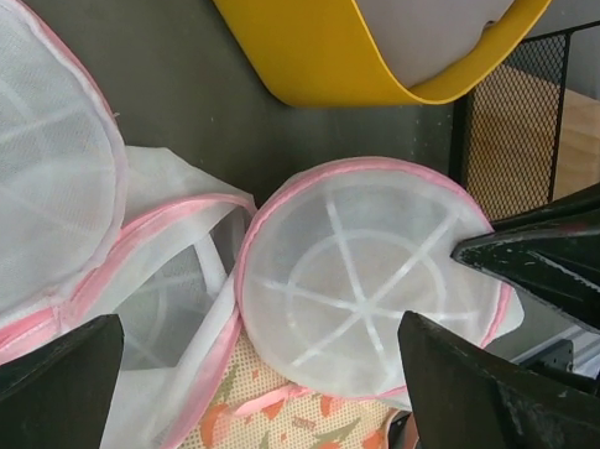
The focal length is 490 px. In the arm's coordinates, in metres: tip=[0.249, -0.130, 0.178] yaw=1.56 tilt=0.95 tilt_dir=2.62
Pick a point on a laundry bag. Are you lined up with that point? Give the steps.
Laundry bag: at (165, 278)
Spot straight below the gripper: (121, 284)
Error right in the image ≈ 0.035 m
Error up in the image ≈ -0.002 m
Image right, in the arm's axes = (cos(yaw), sin(yaw)) = (cos(1.56), sin(1.56)) = (0.011, 1.000)
Image up, in the arm's axes = (-sin(yaw), cos(yaw)) = (-1.000, 0.011)
Move = error right × image right + error up × image up = 0.035 × (0.011, 1.000) + (-0.002) × (-1.000, 0.011) = (0.002, 0.035) m
New position = tip + move = (0.249, -0.130) + (0.002, 0.035) = (0.251, -0.095) m
Distance to move = √(0.002² + 0.035²) = 0.035 m
Lined up (within 0.02 m)? 0.035 ≥ 0.02, so no
